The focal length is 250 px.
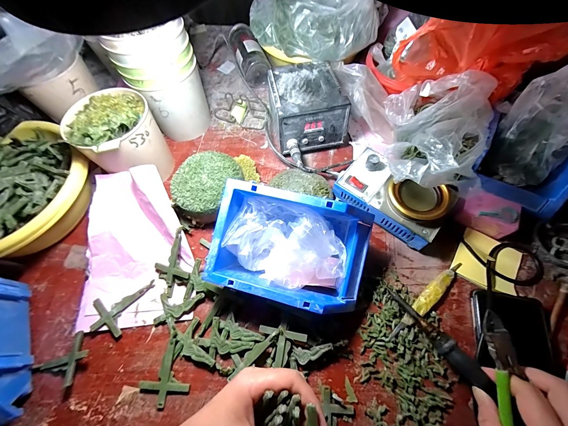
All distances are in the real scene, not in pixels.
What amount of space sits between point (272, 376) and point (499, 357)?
0.212 metres

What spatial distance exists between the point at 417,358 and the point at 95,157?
1.688 feet

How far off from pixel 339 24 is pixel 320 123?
16.2 centimetres

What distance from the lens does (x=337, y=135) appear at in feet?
1.410

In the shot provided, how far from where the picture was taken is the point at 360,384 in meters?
0.294

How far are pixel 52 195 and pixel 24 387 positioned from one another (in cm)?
23.5

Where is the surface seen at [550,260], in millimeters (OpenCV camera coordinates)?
(364, 64, 343)

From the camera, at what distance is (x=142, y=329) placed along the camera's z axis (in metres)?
0.332

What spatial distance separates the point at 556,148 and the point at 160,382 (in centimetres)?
56.8

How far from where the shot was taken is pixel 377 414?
27.9cm

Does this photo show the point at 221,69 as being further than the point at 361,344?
Yes

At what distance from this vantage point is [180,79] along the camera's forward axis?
38.1 centimetres

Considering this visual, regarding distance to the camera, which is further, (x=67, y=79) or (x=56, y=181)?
(x=67, y=79)

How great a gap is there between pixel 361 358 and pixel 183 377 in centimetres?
21.7

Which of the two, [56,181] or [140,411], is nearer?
[140,411]

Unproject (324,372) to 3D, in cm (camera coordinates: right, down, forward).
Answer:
(4.8, 19.2, 30.2)

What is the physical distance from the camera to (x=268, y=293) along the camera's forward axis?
0.280 meters

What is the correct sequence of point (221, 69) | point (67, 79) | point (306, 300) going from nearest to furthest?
point (306, 300) < point (67, 79) < point (221, 69)

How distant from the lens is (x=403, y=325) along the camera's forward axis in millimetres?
311

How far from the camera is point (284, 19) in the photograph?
1.397 ft

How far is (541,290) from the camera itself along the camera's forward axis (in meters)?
0.333

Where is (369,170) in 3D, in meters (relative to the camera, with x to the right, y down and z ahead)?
(0.131, -0.065, 0.384)

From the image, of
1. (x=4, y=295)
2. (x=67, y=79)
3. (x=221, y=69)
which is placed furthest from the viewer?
(x=221, y=69)
